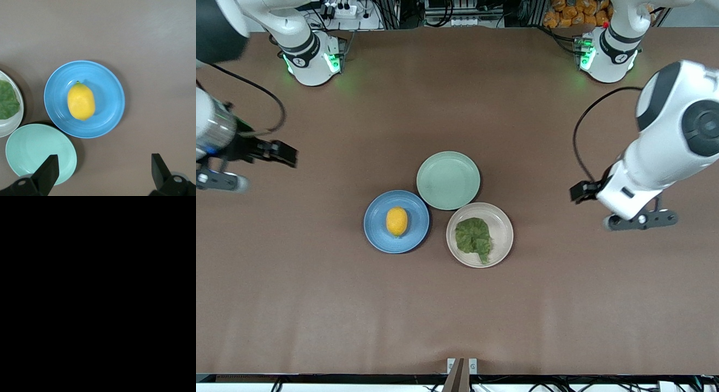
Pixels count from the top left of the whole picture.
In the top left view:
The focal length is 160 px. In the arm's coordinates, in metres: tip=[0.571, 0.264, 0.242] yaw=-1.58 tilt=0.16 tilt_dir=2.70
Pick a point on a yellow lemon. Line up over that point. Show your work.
Yellow lemon: pixel (81, 101)
Where the gripper would land: (116, 99)
Gap right in the image: about -0.072 m
Gap up in the image: about 0.007 m
Image right, in the arm's axes = (cos(yaw), sin(yaw)) = (cos(-1.58), sin(-1.58)) = (-0.009, -1.000)
Image up, in the arm's axes = (-sin(yaw), cos(yaw)) = (1.000, -0.009)
Move = gap right * image right + gap up * image up = -0.072 * (-0.009, -1.000) + 0.007 * (1.000, -0.009) = (0.008, 0.072) m
Goal = tip + move = (0.571, 0.264) + (0.008, 0.072) = (0.579, 0.336) m
Length of the move = sqrt(0.008^2 + 0.072^2) = 0.072 m
Lined up before moving (within 0.02 m)? 0.072 >= 0.02, so no
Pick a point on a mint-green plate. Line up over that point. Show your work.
Mint-green plate: pixel (33, 151)
Where the gripper would land: (116, 99)
Gap right in the image: about -0.235 m
Gap up in the image: about -0.154 m
Image right, in the arm's axes = (cos(yaw), sin(yaw)) = (cos(-1.58), sin(-1.58)) = (-0.009, -1.000)
Image up, in the arm's axes = (-sin(yaw), cos(yaw)) = (1.000, -0.009)
Move = gap right * image right + gap up * image up = -0.235 * (-0.009, -1.000) + (-0.154) * (1.000, -0.009) = (-0.152, 0.236) m
Goal = tip + move = (0.571, 0.264) + (-0.152, 0.236) = (0.419, 0.500) m
Length of the move = sqrt((-0.152)^2 + 0.236^2) = 0.281 m
Lined up before moving (within 0.02 m)? 0.281 >= 0.02, so no
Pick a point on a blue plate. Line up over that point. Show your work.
Blue plate: pixel (111, 81)
Where the gripper would land: (116, 99)
Gap right in the image: about -0.012 m
Gap up in the image: about 0.042 m
Image right, in the arm's axes = (cos(yaw), sin(yaw)) = (cos(-1.58), sin(-1.58)) = (-0.009, -1.000)
Image up, in the arm's axes = (-sin(yaw), cos(yaw)) = (1.000, -0.009)
Move = gap right * image right + gap up * image up = -0.012 * (-0.009, -1.000) + 0.042 * (1.000, -0.009) = (0.042, 0.012) m
Goal = tip + move = (0.571, 0.264) + (0.042, 0.012) = (0.613, 0.276) m
Length of the move = sqrt(0.042^2 + 0.012^2) = 0.044 m
Lined up before moving (within 0.02 m)? 0.044 >= 0.02, so no
